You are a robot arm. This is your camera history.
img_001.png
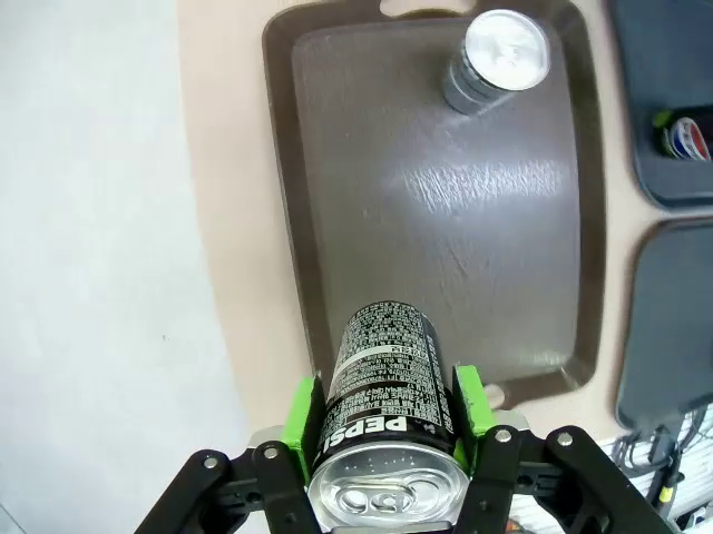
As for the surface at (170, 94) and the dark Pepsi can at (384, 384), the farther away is the surface at (170, 94).
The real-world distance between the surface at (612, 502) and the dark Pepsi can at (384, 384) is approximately 3 inches.
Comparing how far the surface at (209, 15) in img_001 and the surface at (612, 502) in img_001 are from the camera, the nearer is the surface at (612, 502) in img_001.
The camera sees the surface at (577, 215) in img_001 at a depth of 13 inches.
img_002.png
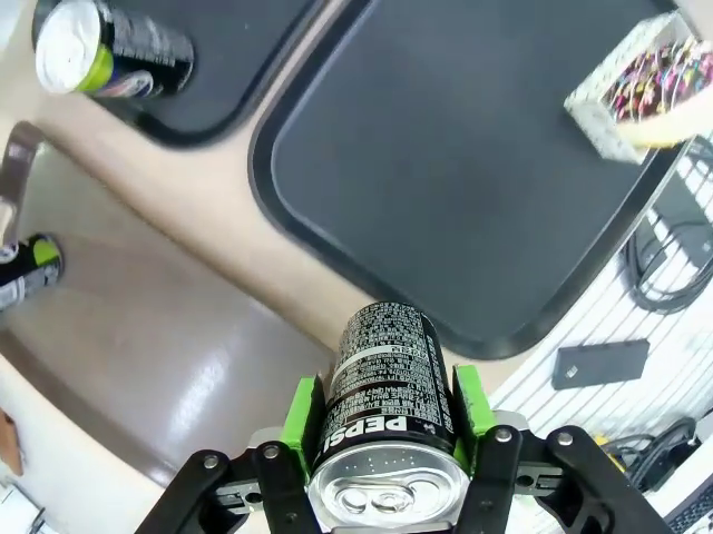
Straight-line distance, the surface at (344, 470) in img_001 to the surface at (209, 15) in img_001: 15 inches.
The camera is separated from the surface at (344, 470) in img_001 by 4 inches.
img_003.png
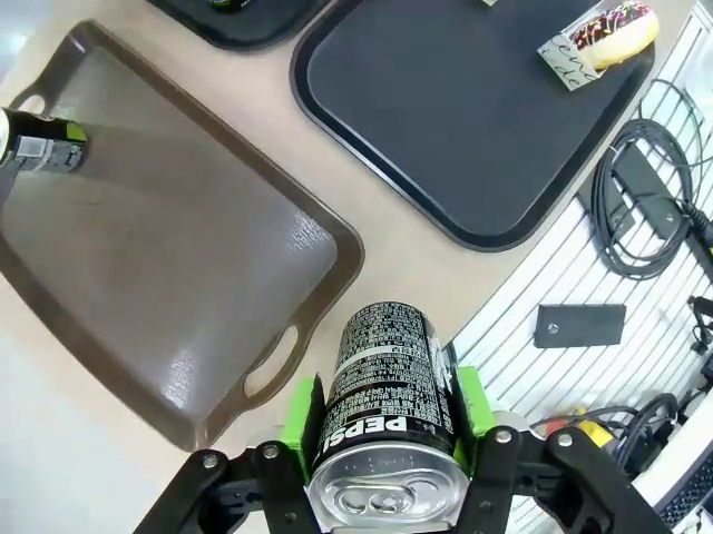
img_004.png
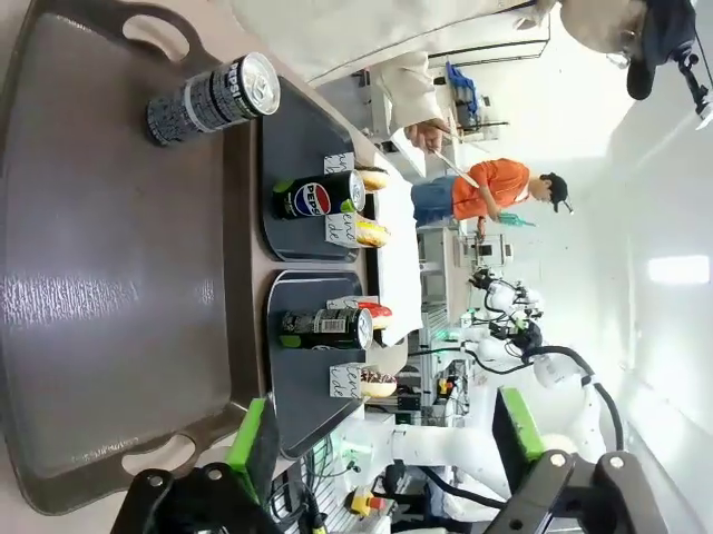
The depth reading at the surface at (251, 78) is 11 inches.
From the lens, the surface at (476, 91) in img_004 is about 156 inches away.
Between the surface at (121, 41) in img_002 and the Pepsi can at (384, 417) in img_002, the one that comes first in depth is the Pepsi can at (384, 417) in img_002.
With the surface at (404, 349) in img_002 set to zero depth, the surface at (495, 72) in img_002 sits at 4 inches.
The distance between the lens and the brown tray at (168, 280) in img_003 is 14 inches.
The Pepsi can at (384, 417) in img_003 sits 4 inches from the camera.
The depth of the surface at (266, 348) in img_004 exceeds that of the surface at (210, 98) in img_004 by 8 inches.
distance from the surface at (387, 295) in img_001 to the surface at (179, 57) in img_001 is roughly 12 inches
